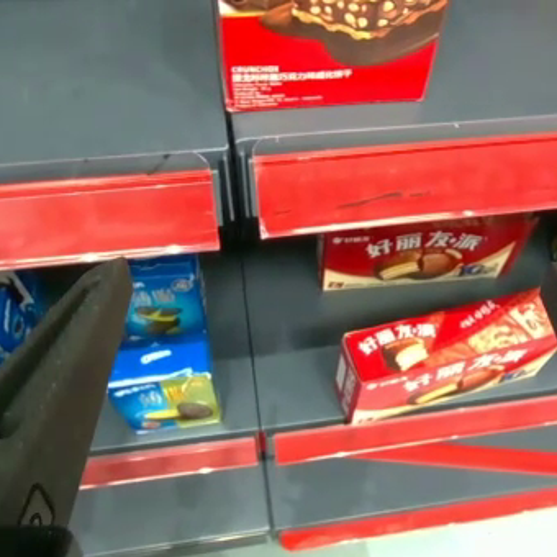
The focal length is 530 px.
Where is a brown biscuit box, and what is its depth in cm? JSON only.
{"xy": [313, 51], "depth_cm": 24.2}
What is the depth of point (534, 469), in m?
0.822
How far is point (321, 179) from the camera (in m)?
0.261
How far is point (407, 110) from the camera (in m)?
0.266
